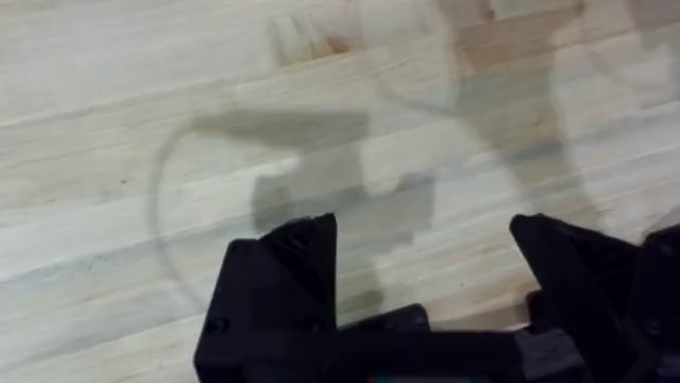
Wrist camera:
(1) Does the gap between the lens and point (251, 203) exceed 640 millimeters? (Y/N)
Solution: N
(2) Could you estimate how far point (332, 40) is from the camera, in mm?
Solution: 302
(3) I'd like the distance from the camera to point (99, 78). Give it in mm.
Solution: 241
